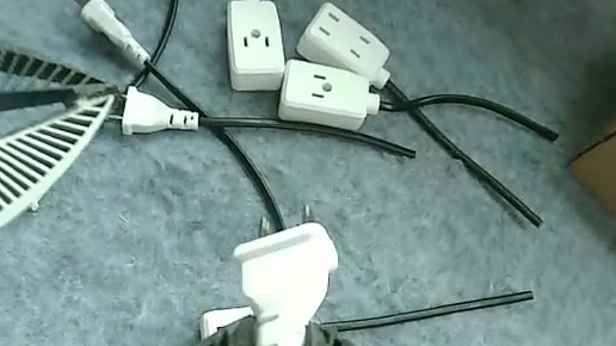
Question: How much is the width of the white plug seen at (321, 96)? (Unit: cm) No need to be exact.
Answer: 3

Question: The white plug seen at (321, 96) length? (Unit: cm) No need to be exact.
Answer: 6

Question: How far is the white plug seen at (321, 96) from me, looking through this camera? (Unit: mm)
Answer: 300

